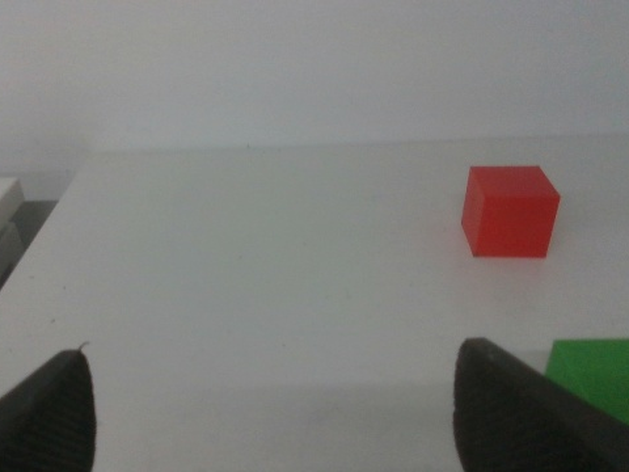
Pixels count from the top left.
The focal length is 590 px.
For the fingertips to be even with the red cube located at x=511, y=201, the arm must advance 28.8 cm.
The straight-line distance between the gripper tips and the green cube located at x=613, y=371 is 20.9 cm.
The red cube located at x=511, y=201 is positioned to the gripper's right.
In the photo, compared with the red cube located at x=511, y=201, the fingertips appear lower.
